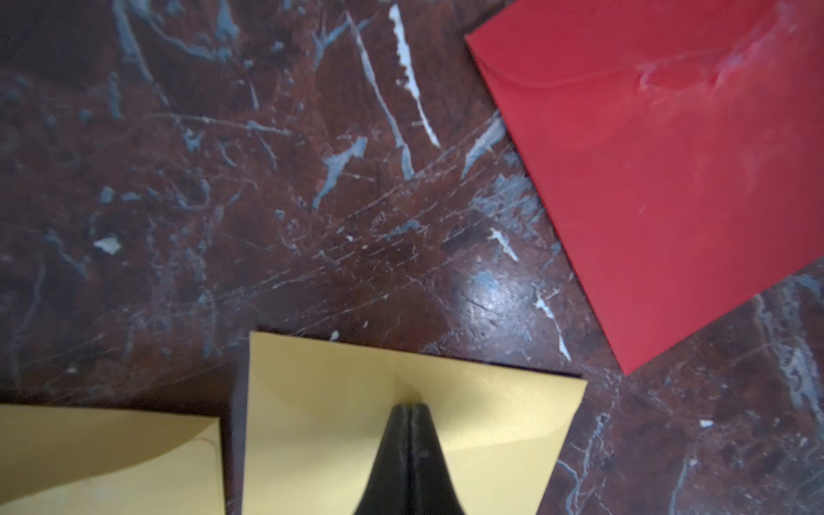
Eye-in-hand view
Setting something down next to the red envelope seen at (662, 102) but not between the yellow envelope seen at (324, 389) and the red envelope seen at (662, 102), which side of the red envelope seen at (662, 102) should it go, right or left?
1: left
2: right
2
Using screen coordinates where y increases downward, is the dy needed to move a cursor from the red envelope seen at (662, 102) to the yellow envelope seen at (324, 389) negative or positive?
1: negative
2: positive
2
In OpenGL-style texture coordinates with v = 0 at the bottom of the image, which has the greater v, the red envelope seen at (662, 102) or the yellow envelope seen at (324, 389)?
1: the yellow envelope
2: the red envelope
2
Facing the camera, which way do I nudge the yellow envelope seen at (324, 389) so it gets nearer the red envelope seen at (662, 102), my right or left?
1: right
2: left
2
